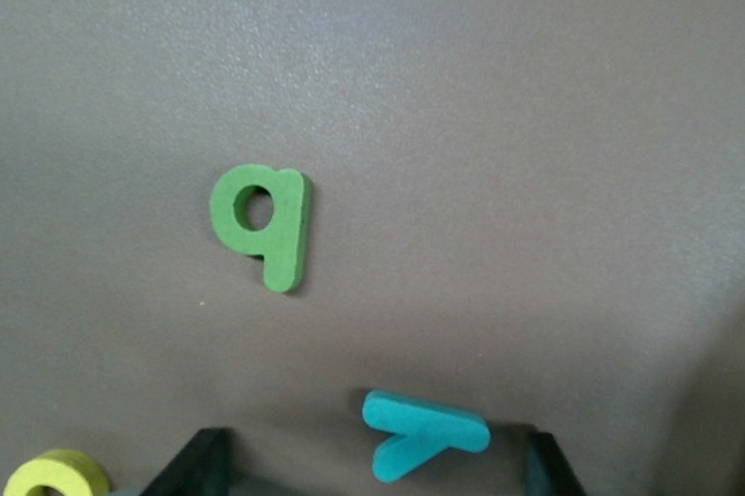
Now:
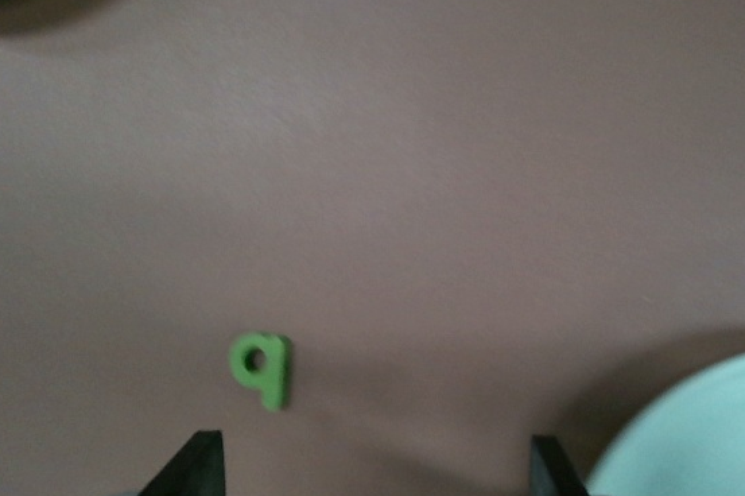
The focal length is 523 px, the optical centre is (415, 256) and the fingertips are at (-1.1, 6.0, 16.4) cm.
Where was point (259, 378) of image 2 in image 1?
[260, 238]
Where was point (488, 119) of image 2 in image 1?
out of view
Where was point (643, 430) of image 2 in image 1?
out of view
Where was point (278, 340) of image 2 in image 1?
[296, 174]
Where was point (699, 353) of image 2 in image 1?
out of view
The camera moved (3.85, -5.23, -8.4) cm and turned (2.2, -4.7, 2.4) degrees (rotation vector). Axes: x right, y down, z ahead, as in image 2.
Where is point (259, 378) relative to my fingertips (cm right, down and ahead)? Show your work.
In image 1: (260, 238)
Lens distortion: small
With the camera's turn undone = (260, 238) rotated by (-2.2, 4.7, -2.4) degrees = (306, 264)
Shift in y = 264 - 378 = -114 px
Pixels from centre = 264 - 256 = 8 px
Depth = (focal length * move down - pixels from centre * move ahead) / shift = (523 * (-5.23) - 8 * (-8.4)) / (-114) = (-2735.29 - (-67.2)) / (-114) = -2668.09 / (-114) = 23.4 cm
Right of the camera = (x - centre x) * depth / focal length = (259 - 415) * 23.4 / 523 = -7.0 cm
Down from the camera = (y - centre y) * depth / focal length = (378 - 256) * 23.4 / 523 = 5.5 cm
Offset = (right, down, depth) - fingertips = (-7.0, 5.5, 23.4) - (-1.1, 6.0, 16.4) = (-5.9, -0.5, 7.0) cm
Between the fingers? no
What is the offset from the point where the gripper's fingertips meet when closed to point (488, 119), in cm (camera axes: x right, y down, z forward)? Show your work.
In image 1: out of view, so can't triangulate
Depth by eye ≈ 22.8 cm
Right of the camera = (x - centre x) * depth / focal length = (488 - 415) * 22.8 / 523 = 3.2 cm
Down from the camera = (y - centre y) * depth / focal length = (119 - 256) * 22.8 / 523 = -6.0 cm
Offset = (right, down, depth) - fingertips = (3.2, -6.0, 22.8) - (-1.1, 6.0, 16.4) = (4.3, -12.0, 6.4) cm
Between the fingers? no
